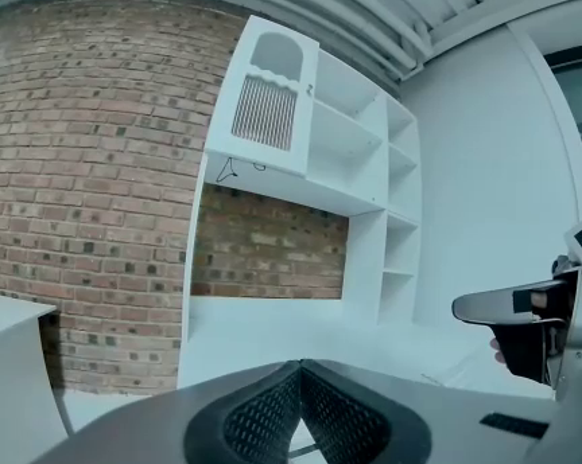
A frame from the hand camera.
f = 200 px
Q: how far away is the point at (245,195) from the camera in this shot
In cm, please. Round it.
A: Roughly 85 cm from the viewpoint.
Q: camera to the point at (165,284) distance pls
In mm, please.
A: 676 mm from the camera.
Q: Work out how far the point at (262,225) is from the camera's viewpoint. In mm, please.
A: Around 869 mm.
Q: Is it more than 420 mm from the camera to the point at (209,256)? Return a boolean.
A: true
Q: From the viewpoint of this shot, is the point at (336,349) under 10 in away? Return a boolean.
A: false
